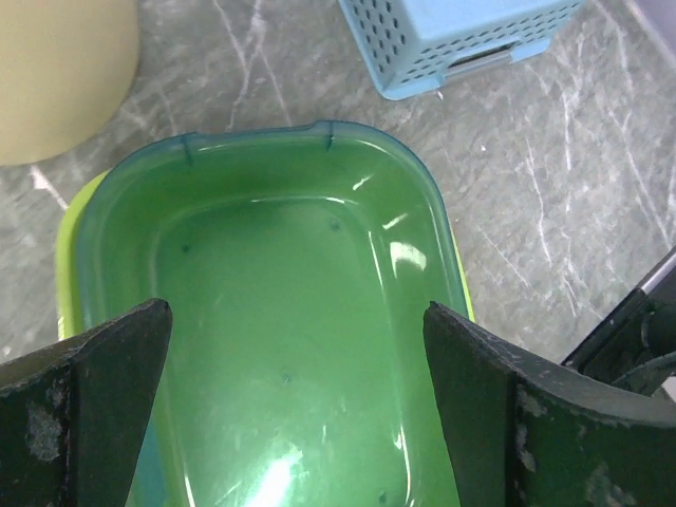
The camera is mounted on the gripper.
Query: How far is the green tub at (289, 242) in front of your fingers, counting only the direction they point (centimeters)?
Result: 17.9 cm
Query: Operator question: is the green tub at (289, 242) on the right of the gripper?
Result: no
